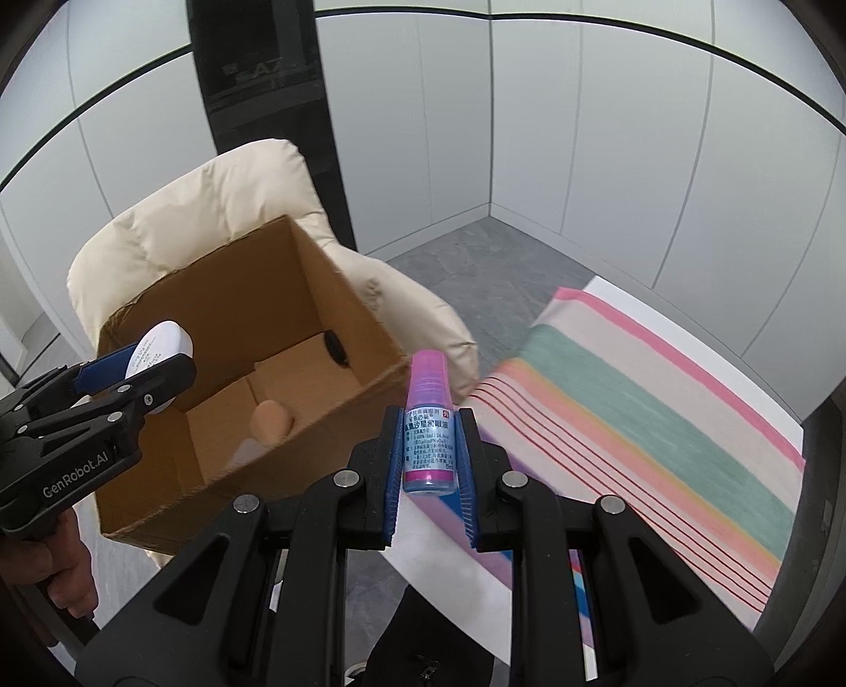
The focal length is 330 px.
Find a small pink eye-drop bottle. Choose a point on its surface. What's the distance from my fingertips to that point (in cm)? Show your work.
Where the fingertips would meet: pixel (426, 422), depth ≈ 12.9 cm
Small pink eye-drop bottle: pixel (430, 418), depth ≈ 11.2 cm
Ahead = object depth − fingertip depth = 11.2 − 12.9 = -1.7 cm
Right of the fingertips ≈ 0.1 cm
Down from the fingertips ≈ -0.6 cm
Distance = √(ahead² + right² + down²) = √((-1.7)² + 0.1² + (-0.6)²) = 1.8 cm
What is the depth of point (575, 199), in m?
1.136
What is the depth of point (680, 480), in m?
0.270
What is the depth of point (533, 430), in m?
0.347
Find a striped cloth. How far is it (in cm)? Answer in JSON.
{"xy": [597, 409], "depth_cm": 35.5}
